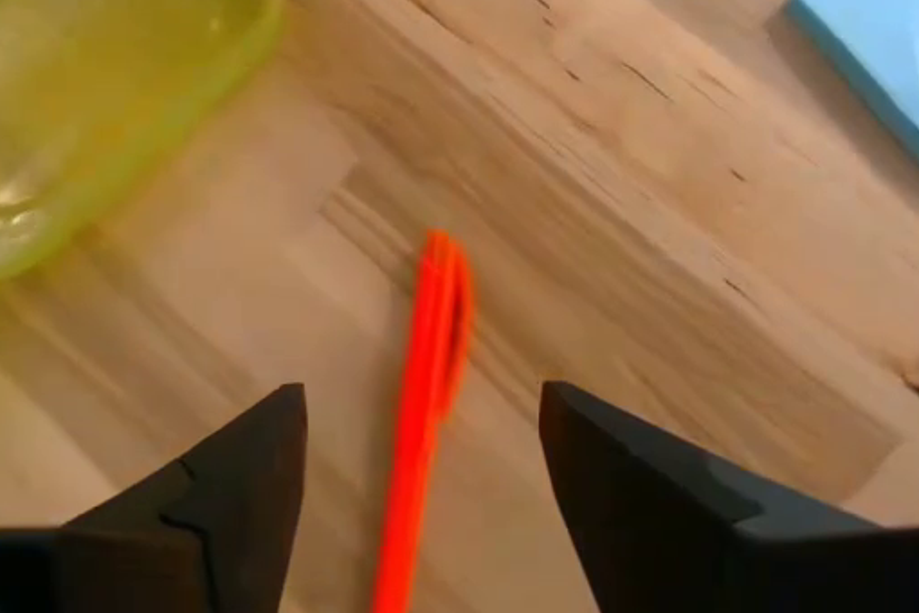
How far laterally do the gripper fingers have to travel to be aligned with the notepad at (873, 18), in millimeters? It's 131 millimeters right.
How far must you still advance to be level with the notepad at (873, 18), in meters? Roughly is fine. 0.09 meters along the approach axis.
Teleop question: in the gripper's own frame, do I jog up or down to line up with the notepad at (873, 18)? Go up.
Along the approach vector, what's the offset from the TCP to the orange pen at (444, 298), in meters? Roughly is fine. About 0.07 meters, forward only.
